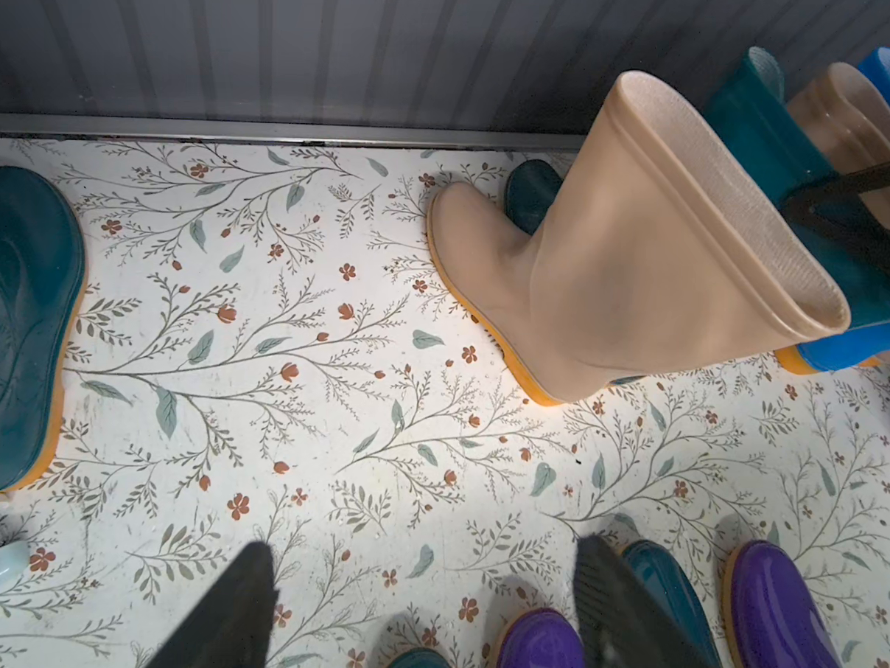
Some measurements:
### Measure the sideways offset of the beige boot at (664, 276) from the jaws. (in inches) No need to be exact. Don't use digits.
six inches right

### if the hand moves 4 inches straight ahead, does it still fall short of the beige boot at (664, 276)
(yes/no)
yes

